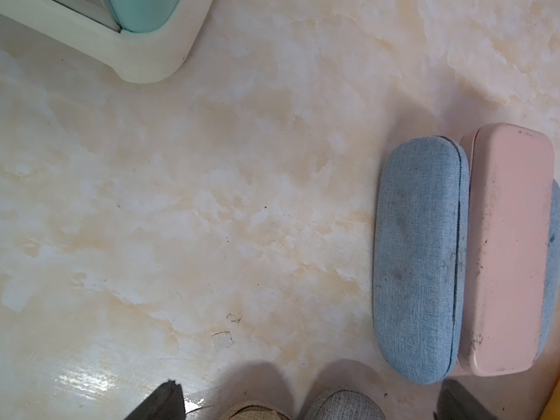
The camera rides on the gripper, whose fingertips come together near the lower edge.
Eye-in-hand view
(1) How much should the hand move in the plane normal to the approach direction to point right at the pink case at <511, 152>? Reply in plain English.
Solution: Move the gripper 5.4 inches right and 1.5 inches up.
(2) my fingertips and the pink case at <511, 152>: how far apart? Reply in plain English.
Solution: It measures 7.9 inches.
